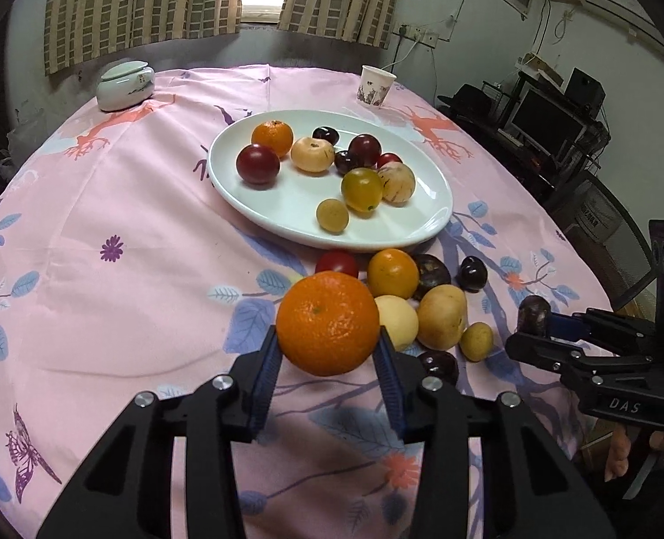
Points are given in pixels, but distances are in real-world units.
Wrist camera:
Based on this photo, what's the distance between pixel [342, 305] and pixel [320, 410]? Tell me briefly.
Looks like 0.077 m.

Looking at this photo, is pixel [435, 232] farther from the camera than pixel [320, 410]? Answer yes or no.
yes

Quick one: how much further out is pixel [228, 177] than pixel [474, 364]? Tell me briefly.
0.049 m more distance.

How far does pixel [340, 165] lie from the point of view of this shot? Tell me briefly.
Depth: 0.271 m.

Say how far pixel [228, 177] is from pixel [340, 165]. Tell me briefly.
Straight line: 0.115 m.

Estimate the depth separation of pixel [486, 183] relative to pixel [342, 305]. Tell me briefly.
Depth difference is 0.257 m.

